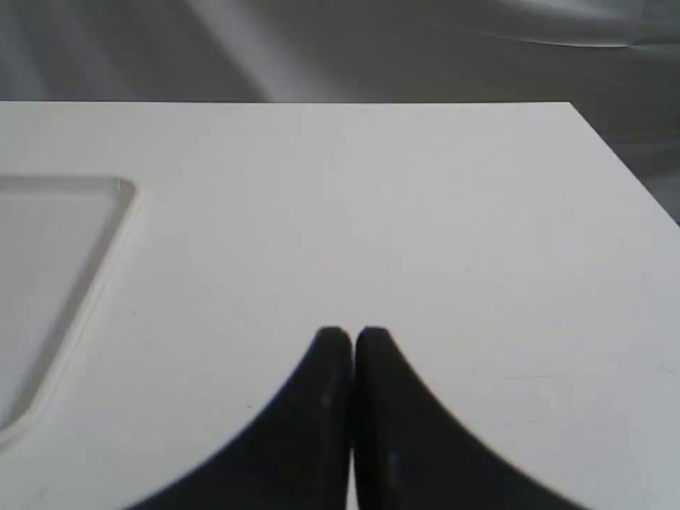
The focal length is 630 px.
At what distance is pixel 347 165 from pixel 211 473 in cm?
52.2

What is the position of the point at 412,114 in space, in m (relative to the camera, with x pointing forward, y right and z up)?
(0.686, 0.079, 0.153)

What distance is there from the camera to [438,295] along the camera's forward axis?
43.1 centimetres

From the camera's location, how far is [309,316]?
1.333ft

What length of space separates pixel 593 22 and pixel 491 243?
93.1cm

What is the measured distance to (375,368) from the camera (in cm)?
9.9

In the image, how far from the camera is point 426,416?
0.275ft

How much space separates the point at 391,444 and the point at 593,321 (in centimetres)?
37.9

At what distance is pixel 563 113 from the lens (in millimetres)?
722

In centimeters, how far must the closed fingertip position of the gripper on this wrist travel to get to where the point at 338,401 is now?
3.2

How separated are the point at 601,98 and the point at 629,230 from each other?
0.901 m

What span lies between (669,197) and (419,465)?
63.23 inches

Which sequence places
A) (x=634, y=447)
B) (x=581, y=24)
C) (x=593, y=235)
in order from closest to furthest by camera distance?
(x=634, y=447) < (x=593, y=235) < (x=581, y=24)

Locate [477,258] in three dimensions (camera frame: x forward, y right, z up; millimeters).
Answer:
(470, 102, -3)

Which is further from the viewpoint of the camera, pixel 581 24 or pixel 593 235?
pixel 581 24

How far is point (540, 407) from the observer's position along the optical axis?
13.98 inches

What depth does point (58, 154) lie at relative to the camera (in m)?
0.556

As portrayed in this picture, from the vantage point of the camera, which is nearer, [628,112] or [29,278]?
[29,278]

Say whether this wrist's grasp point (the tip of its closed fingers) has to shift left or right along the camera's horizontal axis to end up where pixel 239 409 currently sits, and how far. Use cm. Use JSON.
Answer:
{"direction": "left", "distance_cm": 5.7}

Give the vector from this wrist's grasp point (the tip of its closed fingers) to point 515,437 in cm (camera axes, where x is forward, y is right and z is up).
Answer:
(21.6, 8.9, -7.3)

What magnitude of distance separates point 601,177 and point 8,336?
504 mm

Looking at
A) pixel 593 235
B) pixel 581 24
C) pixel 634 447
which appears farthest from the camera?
pixel 581 24

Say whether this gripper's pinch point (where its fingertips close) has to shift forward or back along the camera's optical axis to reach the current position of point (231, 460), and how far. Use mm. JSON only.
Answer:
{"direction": "back", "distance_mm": 49}

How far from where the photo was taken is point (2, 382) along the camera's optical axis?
34.9 cm

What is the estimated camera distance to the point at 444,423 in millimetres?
83

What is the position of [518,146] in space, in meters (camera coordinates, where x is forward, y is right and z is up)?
(0.637, 0.181, 0.110)

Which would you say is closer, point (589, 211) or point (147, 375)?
point (147, 375)
